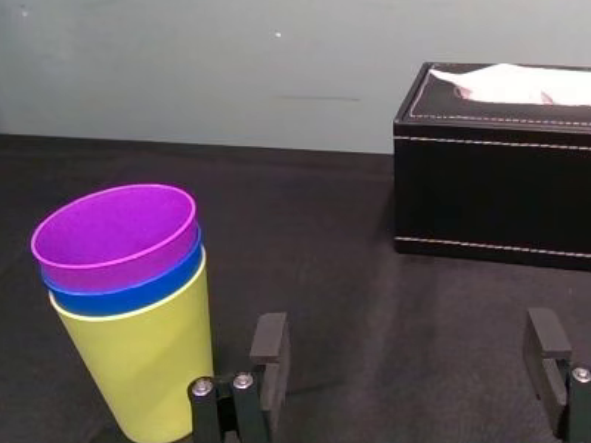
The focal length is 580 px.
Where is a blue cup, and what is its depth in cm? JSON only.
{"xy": [124, 300], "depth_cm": 21.8}
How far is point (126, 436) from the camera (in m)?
0.27
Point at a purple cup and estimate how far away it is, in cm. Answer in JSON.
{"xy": [115, 238], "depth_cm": 26.4}
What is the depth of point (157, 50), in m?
0.84
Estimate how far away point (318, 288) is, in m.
0.36
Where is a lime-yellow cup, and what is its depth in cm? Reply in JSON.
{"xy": [142, 355], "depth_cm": 23.1}
